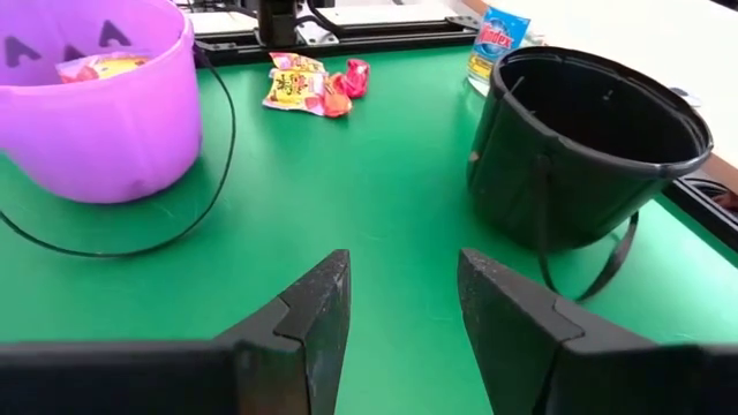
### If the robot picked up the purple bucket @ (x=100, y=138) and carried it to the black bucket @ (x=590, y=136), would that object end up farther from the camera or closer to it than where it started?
farther

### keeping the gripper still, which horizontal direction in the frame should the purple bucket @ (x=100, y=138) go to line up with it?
right

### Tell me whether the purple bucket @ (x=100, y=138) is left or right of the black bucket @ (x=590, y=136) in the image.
left

